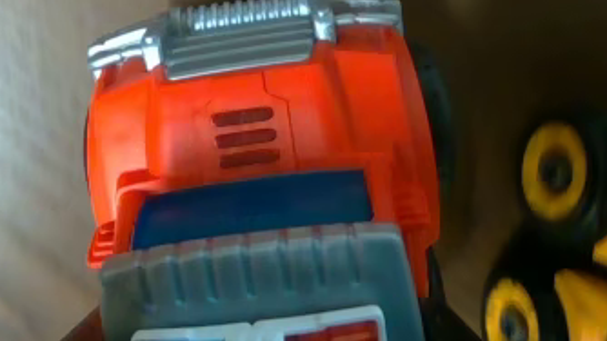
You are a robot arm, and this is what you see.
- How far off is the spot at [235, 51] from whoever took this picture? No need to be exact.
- Maybe 9 cm.
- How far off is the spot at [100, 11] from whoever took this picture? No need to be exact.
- Maybe 13 cm.
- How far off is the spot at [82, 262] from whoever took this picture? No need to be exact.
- Maybe 14 cm.
